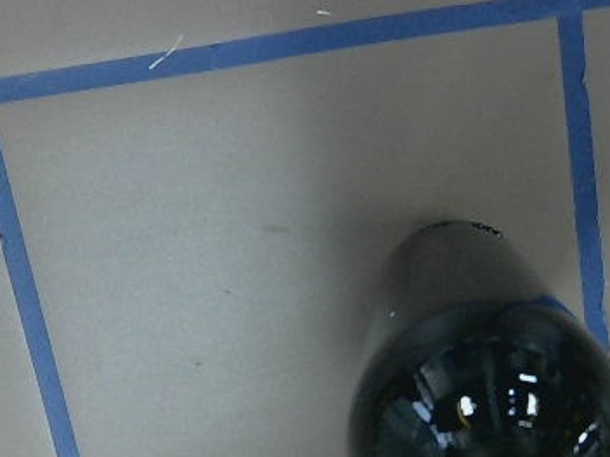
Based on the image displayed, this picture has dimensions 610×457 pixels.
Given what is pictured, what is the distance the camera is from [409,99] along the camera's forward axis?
32.7 cm

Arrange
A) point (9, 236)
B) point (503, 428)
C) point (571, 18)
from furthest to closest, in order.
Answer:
point (9, 236) → point (571, 18) → point (503, 428)

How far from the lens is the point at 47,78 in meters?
0.344

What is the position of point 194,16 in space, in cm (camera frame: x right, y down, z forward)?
(-4.3, -8.4, 33.2)

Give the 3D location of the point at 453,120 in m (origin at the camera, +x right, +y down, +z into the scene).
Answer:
(0.060, -0.044, 0.326)

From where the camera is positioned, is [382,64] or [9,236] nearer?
[382,64]

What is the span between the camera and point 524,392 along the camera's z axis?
0.171 metres

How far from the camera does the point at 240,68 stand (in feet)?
1.093

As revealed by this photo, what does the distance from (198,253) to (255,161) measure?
47 millimetres

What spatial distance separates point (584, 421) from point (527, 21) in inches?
7.59

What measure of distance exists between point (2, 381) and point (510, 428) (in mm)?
271

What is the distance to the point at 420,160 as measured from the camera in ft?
1.085

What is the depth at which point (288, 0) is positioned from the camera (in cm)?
32.6

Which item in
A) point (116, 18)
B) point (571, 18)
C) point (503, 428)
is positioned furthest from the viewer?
point (116, 18)

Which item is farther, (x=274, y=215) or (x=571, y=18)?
(x=274, y=215)

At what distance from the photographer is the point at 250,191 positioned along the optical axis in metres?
0.342

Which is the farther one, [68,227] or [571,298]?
[68,227]

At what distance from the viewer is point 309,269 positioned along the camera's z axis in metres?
0.344

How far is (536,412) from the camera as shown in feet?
0.553

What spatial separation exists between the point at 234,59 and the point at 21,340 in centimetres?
15.4

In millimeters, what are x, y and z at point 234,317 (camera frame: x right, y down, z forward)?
(-30, 39, 353)

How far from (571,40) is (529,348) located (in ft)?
0.592

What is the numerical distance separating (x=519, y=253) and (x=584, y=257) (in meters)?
0.029
